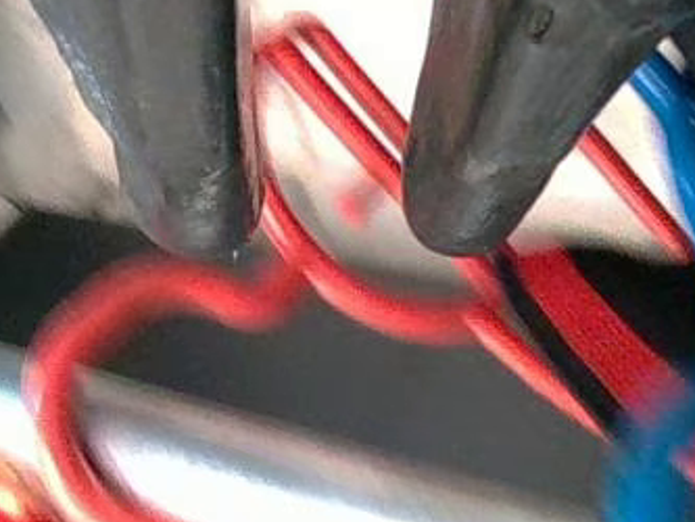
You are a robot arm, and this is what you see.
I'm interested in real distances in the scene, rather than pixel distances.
<question>How far off is the point at (220, 21) from the point at (291, 502)? Answer in a sentence.</question>
<answer>The real-world distance between the point at (291, 502) and the point at (220, 21) is approximately 8.4 cm.</answer>
<question>How far is the point at (147, 178) from the point at (591, 26)? Answer in a sentence.</question>
<answer>Measured point to point, the point at (147, 178) and the point at (591, 26) are 4.2 cm apart.</answer>
<question>Compute the depth of the point at (163, 500) in camera coordinates. Answer in a sentence.</question>
<answer>From where the picture was taken, the point at (163, 500) is about 13.6 cm away.</answer>
